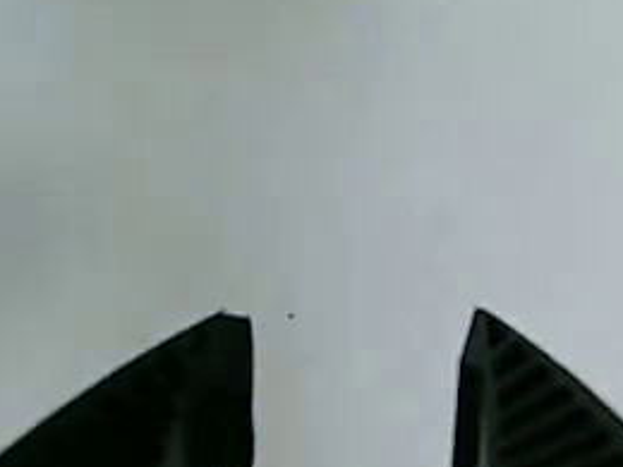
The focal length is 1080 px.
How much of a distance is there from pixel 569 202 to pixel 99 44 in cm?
9.8

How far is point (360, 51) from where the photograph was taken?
212mm

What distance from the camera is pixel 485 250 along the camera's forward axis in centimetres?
20.7

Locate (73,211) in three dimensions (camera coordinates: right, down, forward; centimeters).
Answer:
(-4.7, -0.4, 21.3)

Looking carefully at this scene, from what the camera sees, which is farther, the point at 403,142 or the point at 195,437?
the point at 403,142

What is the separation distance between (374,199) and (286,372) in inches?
1.47

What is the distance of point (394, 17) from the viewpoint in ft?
0.70

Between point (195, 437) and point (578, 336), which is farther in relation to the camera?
point (578, 336)

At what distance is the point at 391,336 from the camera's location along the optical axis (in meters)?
0.21

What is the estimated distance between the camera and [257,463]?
0.677ft

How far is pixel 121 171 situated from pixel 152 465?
11.5cm

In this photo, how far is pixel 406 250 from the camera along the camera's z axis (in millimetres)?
208

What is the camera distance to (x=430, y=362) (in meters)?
0.21

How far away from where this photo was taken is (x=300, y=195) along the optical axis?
21.0cm

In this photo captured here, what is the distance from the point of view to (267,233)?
210 mm

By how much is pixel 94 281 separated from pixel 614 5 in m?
0.12

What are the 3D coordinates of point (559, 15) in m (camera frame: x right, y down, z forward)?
(0.048, -0.043, 0.210)

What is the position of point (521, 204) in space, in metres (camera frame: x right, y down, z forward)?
(0.040, -0.006, 0.207)

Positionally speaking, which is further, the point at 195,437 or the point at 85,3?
the point at 85,3

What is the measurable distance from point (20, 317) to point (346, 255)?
0.213ft

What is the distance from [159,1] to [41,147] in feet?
0.12
